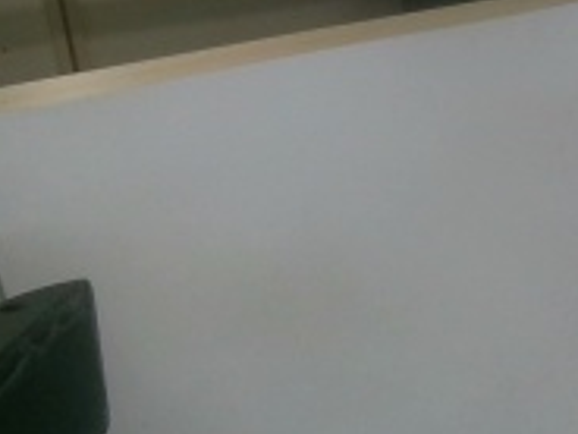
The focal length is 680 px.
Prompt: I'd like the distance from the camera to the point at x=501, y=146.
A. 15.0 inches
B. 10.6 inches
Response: A

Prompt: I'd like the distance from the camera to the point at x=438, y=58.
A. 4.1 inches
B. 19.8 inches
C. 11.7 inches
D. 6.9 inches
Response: B

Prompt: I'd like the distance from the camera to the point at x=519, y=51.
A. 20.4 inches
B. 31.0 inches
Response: A

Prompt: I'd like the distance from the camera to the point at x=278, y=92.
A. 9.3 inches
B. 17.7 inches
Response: B

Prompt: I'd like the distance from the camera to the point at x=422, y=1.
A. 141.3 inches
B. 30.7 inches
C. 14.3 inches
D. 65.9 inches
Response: D

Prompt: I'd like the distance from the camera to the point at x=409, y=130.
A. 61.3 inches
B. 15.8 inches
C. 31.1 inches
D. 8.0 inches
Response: B

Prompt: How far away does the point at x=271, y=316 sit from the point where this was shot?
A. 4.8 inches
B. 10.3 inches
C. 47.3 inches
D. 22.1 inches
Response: B

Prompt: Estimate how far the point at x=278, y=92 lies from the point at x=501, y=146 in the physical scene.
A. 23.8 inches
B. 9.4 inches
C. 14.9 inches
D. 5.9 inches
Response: D

